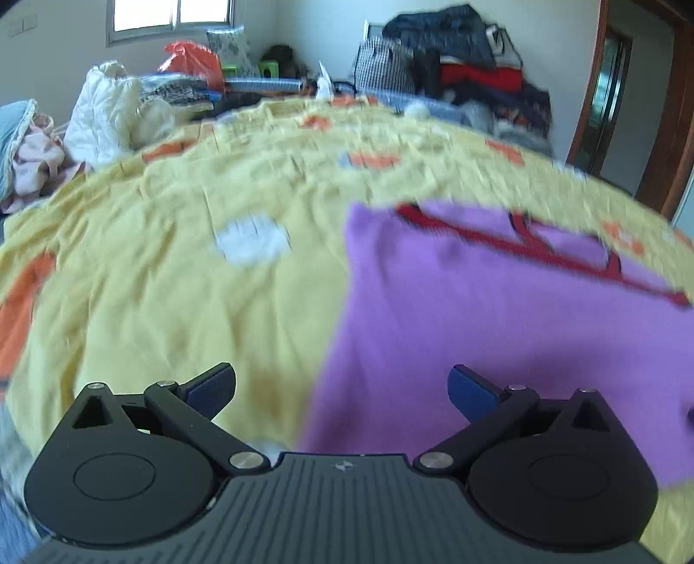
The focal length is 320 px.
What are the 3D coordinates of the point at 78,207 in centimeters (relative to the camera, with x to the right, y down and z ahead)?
(-32.1, -10.2, 28.4)

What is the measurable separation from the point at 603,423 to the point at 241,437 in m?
0.15

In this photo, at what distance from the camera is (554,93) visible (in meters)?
1.64

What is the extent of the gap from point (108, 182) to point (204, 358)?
1.124 feet

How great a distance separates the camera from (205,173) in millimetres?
349

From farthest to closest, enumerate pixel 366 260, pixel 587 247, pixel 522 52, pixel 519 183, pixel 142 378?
1. pixel 522 52
2. pixel 519 183
3. pixel 587 247
4. pixel 366 260
5. pixel 142 378

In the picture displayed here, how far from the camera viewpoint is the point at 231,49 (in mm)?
1757

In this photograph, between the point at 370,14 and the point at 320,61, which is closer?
the point at 370,14

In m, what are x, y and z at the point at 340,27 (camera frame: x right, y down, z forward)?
(-0.024, -2.217, 2.052)

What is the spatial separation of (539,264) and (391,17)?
2661mm

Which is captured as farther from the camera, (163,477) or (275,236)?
(275,236)

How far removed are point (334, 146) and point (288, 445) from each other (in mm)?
420

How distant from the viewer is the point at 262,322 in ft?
0.66

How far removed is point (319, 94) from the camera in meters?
0.79

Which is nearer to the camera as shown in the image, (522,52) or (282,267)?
(282,267)

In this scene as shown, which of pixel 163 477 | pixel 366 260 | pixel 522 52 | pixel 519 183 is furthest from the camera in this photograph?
pixel 522 52

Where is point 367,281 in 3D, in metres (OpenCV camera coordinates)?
(0.016, -0.006, 0.215)

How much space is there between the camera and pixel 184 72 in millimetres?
1028

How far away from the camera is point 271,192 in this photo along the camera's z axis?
32.4 cm

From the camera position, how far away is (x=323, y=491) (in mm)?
53

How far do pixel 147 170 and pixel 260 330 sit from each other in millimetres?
311

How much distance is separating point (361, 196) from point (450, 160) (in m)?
0.23

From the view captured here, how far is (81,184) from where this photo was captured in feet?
1.09
